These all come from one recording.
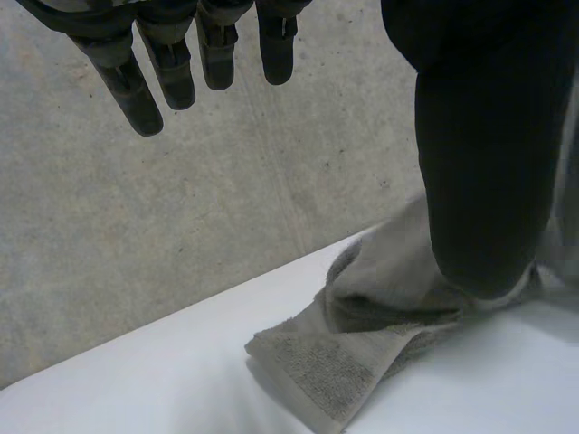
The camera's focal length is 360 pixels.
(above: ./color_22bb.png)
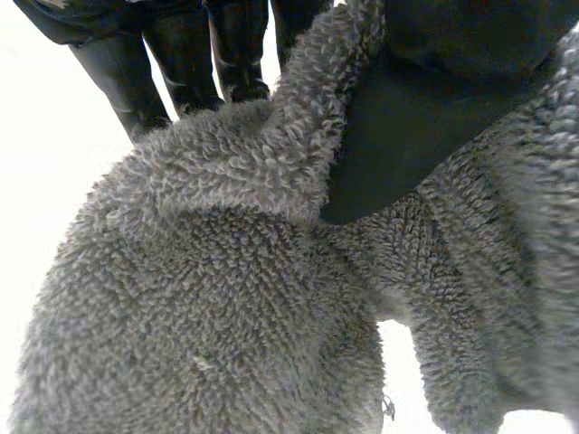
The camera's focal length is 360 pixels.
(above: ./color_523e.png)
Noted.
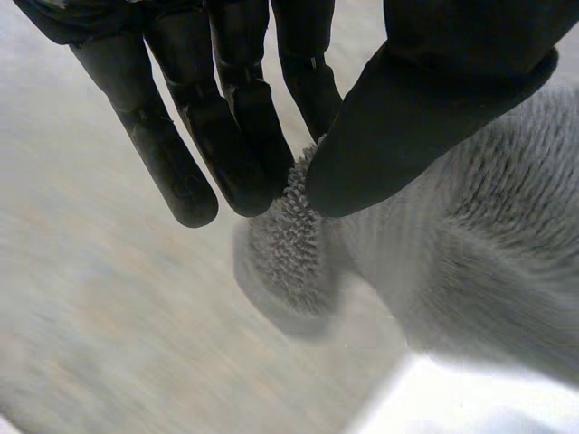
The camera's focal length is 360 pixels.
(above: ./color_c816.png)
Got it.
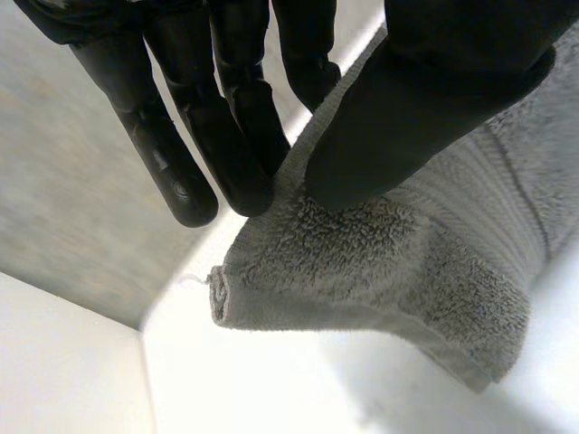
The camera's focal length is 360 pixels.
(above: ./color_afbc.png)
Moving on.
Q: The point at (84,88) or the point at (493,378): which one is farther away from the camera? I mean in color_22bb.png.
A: the point at (84,88)
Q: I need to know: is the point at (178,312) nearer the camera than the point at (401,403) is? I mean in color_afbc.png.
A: nope
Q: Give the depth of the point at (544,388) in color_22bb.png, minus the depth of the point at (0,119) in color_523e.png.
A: -0.258 m
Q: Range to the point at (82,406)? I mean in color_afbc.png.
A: approximately 0.499 m
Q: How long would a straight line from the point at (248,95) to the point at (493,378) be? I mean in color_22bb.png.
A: approximately 0.528 m
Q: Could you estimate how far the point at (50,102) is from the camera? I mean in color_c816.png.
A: approximately 0.518 m
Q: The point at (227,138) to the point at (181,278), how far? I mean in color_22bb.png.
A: approximately 0.254 m
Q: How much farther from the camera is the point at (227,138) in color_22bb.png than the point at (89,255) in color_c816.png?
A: 0.093 m
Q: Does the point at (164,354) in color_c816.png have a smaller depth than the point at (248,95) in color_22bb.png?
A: yep
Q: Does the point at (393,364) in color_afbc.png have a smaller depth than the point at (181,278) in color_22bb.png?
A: yep
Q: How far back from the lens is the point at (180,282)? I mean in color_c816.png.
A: approximately 0.536 m
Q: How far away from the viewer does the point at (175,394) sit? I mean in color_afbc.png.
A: approximately 0.557 m
